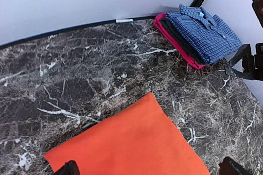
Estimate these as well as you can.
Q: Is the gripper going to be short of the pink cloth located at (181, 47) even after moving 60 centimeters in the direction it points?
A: no
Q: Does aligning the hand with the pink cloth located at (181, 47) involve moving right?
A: yes
